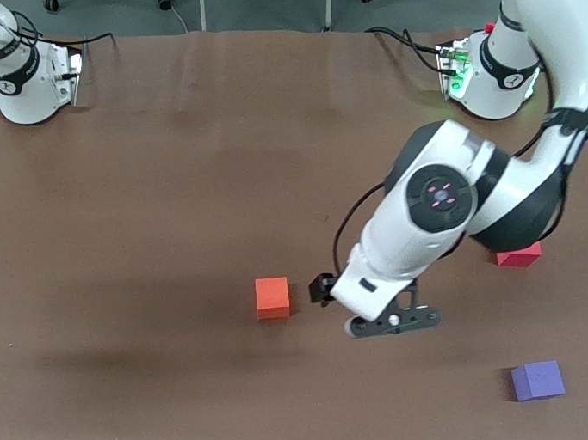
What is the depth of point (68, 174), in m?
1.25
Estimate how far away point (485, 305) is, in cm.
112.2
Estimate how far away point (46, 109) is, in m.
1.28
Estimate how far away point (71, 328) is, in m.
1.13
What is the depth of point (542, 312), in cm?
111.9
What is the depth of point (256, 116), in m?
1.28
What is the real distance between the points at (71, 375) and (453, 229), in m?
0.81
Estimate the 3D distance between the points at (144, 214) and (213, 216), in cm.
14.7
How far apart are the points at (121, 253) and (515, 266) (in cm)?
80.1
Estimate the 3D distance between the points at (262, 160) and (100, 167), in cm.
35.6
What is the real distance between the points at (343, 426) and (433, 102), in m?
0.77
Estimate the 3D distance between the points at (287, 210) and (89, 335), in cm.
48.1
